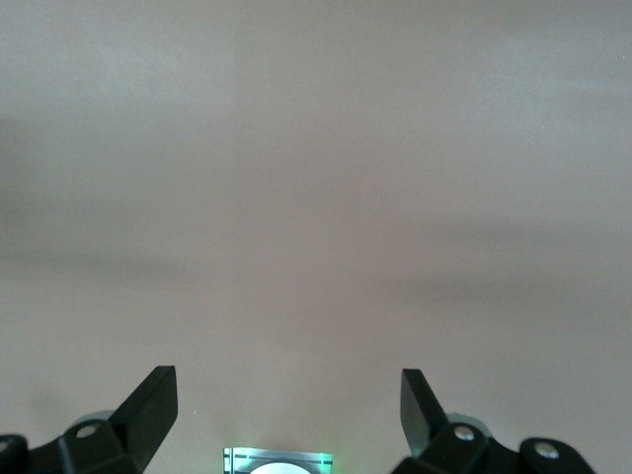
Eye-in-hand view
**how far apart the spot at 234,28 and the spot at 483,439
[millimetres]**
539 millimetres

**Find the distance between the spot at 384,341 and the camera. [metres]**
0.614 metres

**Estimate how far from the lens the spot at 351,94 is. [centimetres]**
51.7 centimetres

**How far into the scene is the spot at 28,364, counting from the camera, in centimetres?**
63.9 centimetres

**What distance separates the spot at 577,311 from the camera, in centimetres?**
59.4 centimetres

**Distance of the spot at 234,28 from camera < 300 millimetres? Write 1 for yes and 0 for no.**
0

